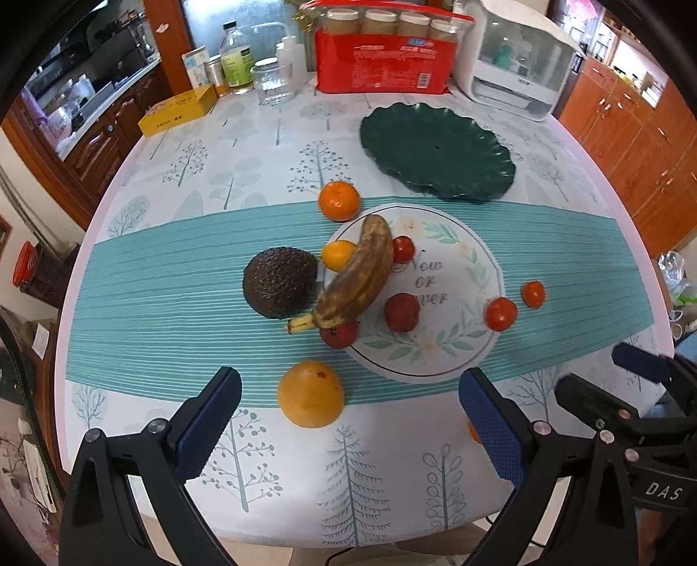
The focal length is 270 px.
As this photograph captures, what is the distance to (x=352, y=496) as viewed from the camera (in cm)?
18.6

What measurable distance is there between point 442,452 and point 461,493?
52 millimetres

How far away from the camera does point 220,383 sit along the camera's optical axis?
9.3 centimetres

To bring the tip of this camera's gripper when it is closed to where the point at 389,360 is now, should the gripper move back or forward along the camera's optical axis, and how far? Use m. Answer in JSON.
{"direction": "forward", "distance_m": 0.106}

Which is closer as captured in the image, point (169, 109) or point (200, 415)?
point (200, 415)

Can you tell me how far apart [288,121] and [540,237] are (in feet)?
1.464

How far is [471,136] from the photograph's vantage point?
362 mm

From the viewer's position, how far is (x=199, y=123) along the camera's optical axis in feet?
1.361

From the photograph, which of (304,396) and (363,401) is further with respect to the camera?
(363,401)

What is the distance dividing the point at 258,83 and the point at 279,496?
627 mm

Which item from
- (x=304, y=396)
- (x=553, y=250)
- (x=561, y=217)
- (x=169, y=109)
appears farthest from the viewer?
(x=169, y=109)

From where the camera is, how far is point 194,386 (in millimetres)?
222

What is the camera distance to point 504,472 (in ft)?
0.206

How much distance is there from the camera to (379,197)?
1.024 ft

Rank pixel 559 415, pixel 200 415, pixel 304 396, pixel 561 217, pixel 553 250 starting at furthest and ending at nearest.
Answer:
pixel 561 217, pixel 553 250, pixel 559 415, pixel 304 396, pixel 200 415

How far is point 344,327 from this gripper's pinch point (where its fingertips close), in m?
0.090

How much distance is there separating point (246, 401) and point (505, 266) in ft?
1.027

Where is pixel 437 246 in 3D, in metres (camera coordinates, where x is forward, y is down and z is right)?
(0.285, -0.054, 0.102)

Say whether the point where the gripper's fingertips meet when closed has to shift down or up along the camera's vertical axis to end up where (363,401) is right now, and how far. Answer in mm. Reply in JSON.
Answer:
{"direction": "down", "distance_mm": 59}

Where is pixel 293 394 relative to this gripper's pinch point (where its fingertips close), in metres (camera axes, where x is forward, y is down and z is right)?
(0.049, 0.036, -0.038)

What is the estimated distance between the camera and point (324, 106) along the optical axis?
1.351 feet

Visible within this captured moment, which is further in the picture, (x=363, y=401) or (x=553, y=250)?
(x=553, y=250)

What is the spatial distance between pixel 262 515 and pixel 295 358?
0.160 meters

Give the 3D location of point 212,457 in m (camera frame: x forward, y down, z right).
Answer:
(0.196, 0.154, -0.127)

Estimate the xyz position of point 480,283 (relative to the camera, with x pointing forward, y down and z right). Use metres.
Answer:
(0.267, -0.013, 0.146)

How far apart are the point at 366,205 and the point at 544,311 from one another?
0.822 ft

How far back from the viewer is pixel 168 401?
8.43 inches
